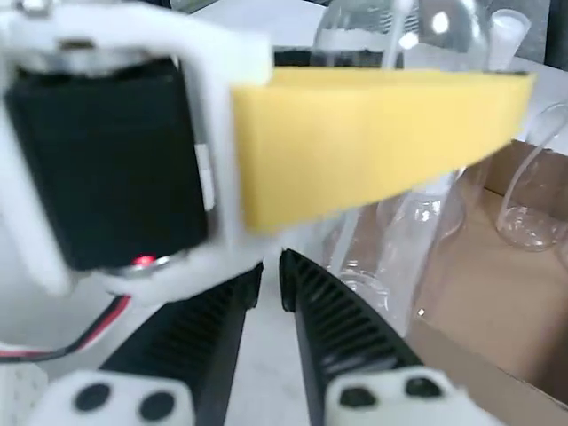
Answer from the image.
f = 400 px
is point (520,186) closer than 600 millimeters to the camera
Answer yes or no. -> Yes
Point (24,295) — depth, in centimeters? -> Approximately 30.7 centimeters.
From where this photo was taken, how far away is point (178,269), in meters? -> Roughly 0.090 meters from the viewpoint.
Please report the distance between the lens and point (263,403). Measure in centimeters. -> I'd estimate 23.8 centimeters.
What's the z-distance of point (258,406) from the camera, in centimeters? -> Its depth is about 23.7 centimeters.
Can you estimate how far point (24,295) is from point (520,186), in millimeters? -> 388 millimeters
